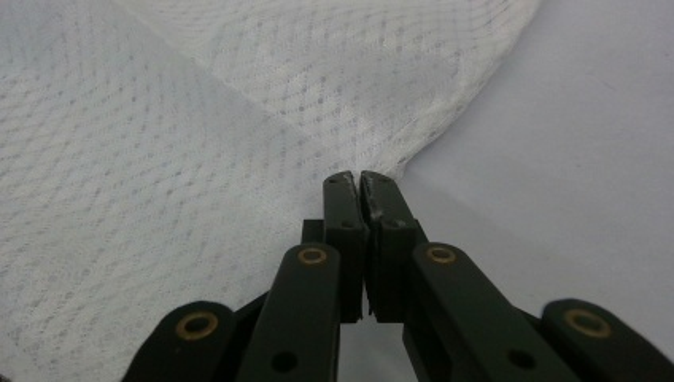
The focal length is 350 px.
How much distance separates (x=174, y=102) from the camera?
0.14 m

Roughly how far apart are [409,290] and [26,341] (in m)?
0.11

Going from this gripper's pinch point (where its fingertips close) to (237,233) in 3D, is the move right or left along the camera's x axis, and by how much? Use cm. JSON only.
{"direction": "left", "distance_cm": 4.0}

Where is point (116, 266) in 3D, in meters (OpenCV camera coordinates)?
(-0.070, 0.024, 0.110)

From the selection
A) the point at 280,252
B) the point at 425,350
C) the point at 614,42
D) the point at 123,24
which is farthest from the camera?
the point at 123,24

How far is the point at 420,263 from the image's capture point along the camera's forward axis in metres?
0.07

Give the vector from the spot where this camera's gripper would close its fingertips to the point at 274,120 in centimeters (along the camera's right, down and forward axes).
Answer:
(-3.2, -3.2, 1.4)

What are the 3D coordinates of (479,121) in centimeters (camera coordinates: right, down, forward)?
(5.1, -2.5, 12.3)

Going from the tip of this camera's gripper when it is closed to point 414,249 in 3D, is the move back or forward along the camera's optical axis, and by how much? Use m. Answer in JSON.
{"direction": "back", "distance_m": 0.041}

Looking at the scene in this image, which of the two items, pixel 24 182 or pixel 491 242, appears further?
pixel 24 182

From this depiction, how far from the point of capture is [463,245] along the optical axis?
4.31 inches

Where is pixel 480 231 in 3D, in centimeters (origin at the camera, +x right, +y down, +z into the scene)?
(4.6, 1.3, 11.0)

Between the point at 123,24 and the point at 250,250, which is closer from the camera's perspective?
the point at 250,250

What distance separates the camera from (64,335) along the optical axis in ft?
0.32

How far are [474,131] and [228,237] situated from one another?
0.09 metres

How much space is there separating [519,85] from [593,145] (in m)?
0.03

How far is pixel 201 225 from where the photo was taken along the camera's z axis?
0.374ft

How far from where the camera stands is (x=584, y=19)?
0.13 metres

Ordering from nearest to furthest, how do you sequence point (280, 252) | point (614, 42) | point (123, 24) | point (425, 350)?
point (425, 350) < point (280, 252) < point (614, 42) < point (123, 24)

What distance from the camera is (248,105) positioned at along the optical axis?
0.13 metres

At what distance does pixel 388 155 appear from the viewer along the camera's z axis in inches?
4.21

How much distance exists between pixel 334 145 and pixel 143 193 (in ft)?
0.24

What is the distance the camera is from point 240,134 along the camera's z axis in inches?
5.03

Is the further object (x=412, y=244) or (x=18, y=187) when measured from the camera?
(x=18, y=187)

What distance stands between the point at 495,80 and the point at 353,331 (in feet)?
0.34

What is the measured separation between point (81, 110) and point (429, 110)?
0.480 ft

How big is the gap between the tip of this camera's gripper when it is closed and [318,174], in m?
0.02
